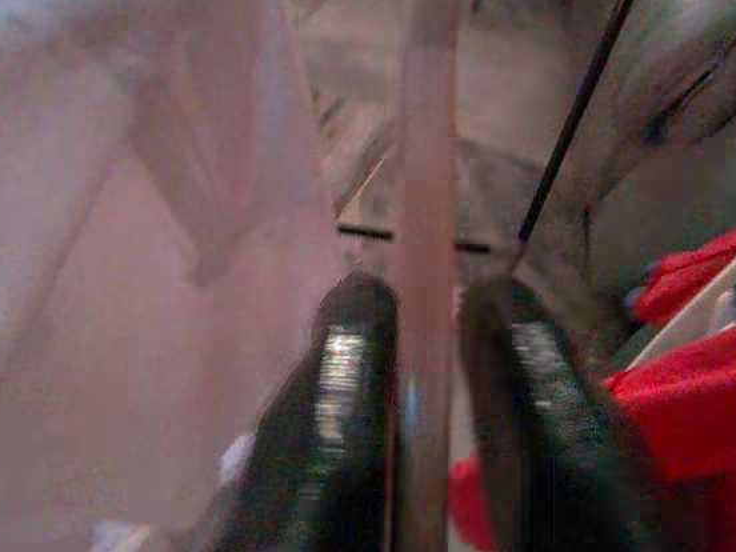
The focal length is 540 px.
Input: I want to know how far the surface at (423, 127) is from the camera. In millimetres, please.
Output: 102 mm.
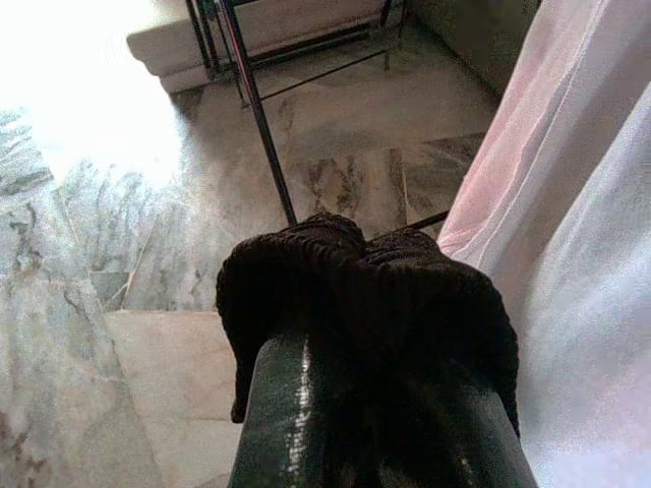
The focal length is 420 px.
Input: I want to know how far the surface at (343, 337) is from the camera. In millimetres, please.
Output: 63 mm.
